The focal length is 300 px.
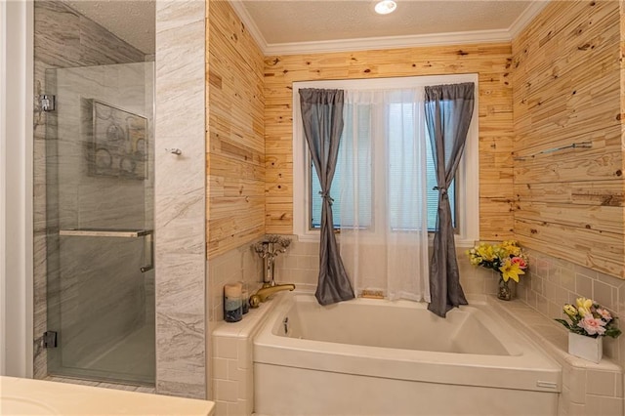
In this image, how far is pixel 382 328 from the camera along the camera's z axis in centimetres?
217

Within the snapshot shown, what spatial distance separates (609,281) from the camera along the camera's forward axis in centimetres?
133

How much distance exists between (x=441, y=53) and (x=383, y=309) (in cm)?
189

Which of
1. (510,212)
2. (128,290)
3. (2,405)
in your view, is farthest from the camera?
(510,212)

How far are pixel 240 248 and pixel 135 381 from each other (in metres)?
0.91

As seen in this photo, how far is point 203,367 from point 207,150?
42.6 inches

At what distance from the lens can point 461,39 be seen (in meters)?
2.13

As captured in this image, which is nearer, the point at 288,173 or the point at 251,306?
the point at 251,306

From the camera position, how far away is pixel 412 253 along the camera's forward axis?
2.17 metres

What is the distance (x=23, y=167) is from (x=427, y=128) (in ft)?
7.86

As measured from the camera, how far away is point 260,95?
7.38 ft

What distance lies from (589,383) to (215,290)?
1735 millimetres

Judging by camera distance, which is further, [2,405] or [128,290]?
[128,290]

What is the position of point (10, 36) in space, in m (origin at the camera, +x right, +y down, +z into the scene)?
(-1.46, -0.83, 1.45)

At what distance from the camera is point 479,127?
2.15m

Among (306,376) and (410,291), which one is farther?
(410,291)

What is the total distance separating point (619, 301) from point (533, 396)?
22.0 inches

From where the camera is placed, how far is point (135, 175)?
173 centimetres

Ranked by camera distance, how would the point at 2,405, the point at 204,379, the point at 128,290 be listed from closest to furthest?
the point at 2,405 → the point at 204,379 → the point at 128,290

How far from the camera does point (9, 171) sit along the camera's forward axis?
147 cm

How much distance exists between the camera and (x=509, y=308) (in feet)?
6.39

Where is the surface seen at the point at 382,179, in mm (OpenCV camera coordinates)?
(509, -210, 2195)

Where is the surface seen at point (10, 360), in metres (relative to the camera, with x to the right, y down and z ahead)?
(-1.51, 0.76, 1.50)
